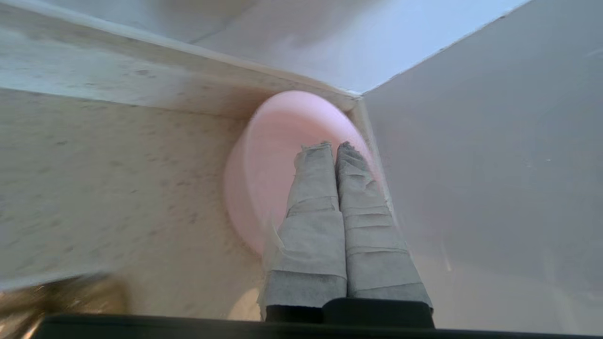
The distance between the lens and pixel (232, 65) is 7.2in.
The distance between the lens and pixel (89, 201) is 6.0in.
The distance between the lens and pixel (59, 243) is 5.5in.
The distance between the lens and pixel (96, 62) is 5.6in.
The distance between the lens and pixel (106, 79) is 6.1in.
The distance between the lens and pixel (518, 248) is 8.0in.
